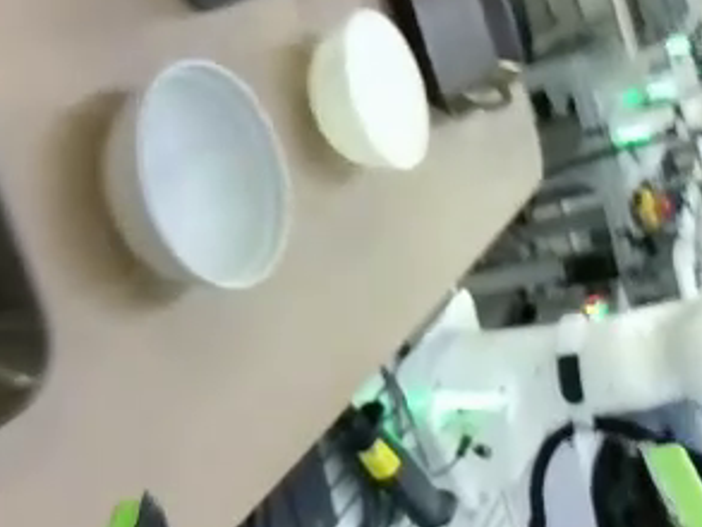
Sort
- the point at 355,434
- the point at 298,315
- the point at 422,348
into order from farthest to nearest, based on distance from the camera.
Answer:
the point at 422,348, the point at 355,434, the point at 298,315

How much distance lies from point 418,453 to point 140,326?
0.507 m

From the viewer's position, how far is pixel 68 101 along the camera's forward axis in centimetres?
39.6

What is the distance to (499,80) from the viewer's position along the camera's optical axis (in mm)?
924

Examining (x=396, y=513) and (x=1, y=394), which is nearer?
(x=1, y=394)

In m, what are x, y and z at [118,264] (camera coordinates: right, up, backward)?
(-0.113, -0.002, -0.414)

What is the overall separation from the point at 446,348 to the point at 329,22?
484 mm

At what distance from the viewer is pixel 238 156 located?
18.16 inches

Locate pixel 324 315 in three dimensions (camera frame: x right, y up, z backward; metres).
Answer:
(-0.017, -0.034, -0.573)

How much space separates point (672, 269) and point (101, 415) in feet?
7.789

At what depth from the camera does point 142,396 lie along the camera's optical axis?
0.412m

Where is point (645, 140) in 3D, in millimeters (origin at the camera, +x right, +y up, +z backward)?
(857, 346, -2410)

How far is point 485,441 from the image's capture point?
3.261 feet

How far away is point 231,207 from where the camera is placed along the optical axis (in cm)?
46.2

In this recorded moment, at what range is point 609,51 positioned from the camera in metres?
2.426

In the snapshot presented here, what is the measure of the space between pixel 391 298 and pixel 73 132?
1.048ft

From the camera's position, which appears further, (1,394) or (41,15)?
(41,15)

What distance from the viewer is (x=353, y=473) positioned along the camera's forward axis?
0.836 meters

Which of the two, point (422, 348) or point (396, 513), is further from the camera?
point (422, 348)

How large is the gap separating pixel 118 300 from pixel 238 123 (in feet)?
0.379

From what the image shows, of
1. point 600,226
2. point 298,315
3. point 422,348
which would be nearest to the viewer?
point 298,315

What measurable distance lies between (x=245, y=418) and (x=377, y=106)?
23.2cm

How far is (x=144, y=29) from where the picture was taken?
452 mm
